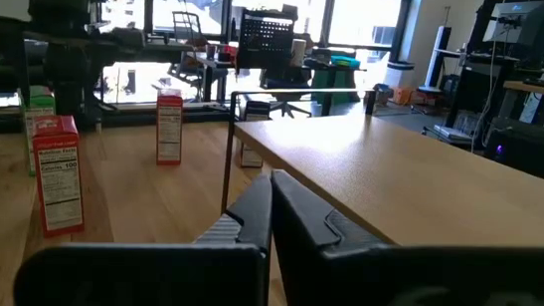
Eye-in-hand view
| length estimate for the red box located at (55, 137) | 13.5 cm |
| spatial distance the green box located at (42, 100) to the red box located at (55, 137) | 16.8 cm |
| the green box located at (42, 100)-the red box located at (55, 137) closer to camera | The red box |
